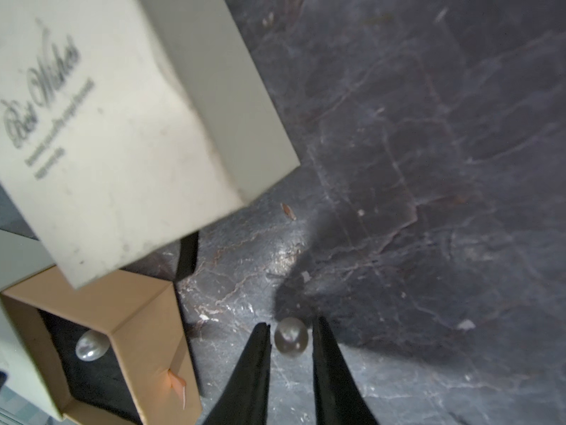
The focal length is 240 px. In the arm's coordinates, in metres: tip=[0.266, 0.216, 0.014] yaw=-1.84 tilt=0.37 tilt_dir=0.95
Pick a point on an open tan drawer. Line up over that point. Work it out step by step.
Open tan drawer: pixel (146, 316)
Where the gripper would land: (290, 341)
Error right in the picture ≈ -0.061 m
Error up in the picture ≈ 0.003 m
Picture right, in the arm's axes = (cos(yaw), sin(yaw)) = (cos(-1.84), sin(-1.84)) = (-0.266, -0.964)
Picture up, in the arm's axes = (-sin(yaw), cos(yaw)) = (0.964, -0.266)
Move = error right × picture right + error up × picture up = -0.061 × (-0.266, -0.964) + 0.003 × (0.964, -0.266) = (0.019, 0.058) m
Goal = tip + move = (0.266, 0.216) + (0.019, 0.058) = (0.285, 0.274) m
Length of the move = √(0.019² + 0.058²) = 0.061 m
Lined up to begin with (within 0.02 m)? 0.061 ≥ 0.02, so no
